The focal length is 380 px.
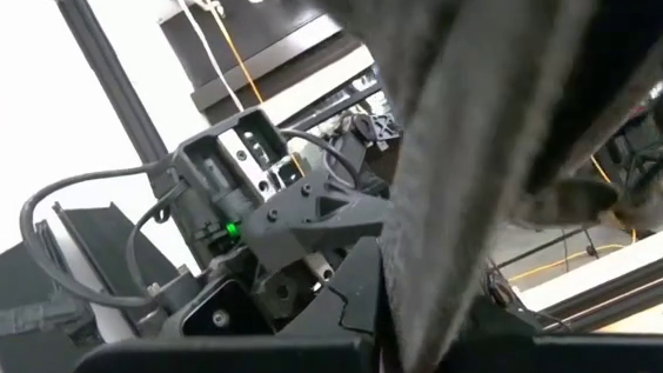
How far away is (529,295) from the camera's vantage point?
0.711 metres

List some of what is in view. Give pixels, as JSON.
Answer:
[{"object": "grey hat", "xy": [435, 271]}]

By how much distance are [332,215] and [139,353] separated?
14.9 cm

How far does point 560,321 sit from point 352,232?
0.573 m

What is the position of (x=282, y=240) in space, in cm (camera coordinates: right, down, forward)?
(-2.3, 2.6, 18.5)

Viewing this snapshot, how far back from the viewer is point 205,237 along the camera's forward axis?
219 mm

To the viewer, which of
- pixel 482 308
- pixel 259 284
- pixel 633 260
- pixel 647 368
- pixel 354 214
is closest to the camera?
pixel 647 368

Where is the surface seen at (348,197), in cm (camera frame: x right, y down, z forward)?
(0.9, 0.5, 19.5)

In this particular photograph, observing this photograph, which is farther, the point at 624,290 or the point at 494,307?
the point at 624,290

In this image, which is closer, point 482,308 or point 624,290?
point 482,308

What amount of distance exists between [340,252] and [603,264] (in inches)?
27.89

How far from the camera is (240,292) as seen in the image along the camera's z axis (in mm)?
195

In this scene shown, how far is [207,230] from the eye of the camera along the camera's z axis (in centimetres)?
21.8

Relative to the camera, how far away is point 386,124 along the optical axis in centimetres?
43.8

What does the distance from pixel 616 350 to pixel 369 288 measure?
0.044 m

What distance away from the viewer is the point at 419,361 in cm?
6.7

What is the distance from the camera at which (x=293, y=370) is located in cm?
3.5

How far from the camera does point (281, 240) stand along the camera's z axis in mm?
185
